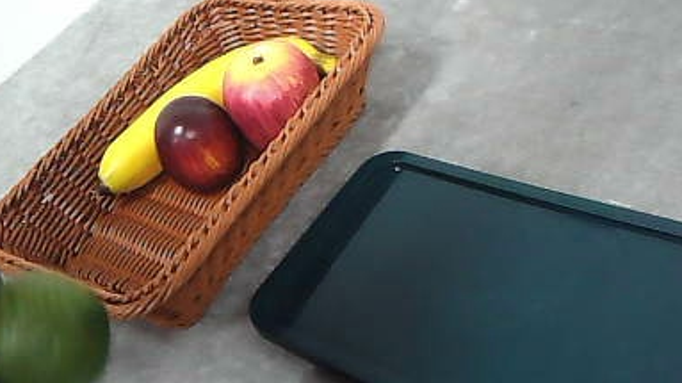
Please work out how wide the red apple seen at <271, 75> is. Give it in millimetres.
65 millimetres
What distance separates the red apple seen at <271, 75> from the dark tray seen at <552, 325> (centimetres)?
25.1 centimetres
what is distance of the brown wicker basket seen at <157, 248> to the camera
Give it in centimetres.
56.1 centimetres
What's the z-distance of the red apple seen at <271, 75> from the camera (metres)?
0.538 metres
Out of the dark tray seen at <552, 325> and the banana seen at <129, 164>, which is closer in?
the dark tray
